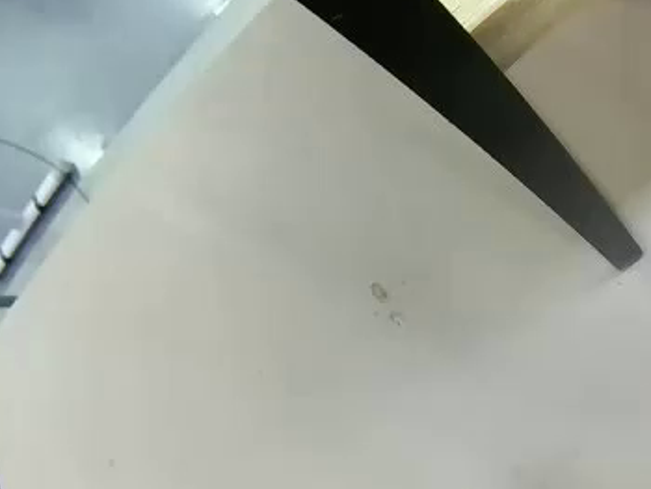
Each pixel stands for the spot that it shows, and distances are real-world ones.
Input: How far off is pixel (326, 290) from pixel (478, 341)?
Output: 0.070 m.
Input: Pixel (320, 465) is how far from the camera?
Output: 0.268 m.
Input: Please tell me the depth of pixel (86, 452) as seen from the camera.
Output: 0.348 m.
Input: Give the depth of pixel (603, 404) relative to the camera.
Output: 0.212 m.
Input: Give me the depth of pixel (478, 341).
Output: 0.242 m.
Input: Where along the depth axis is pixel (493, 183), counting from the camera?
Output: 0.250 m.
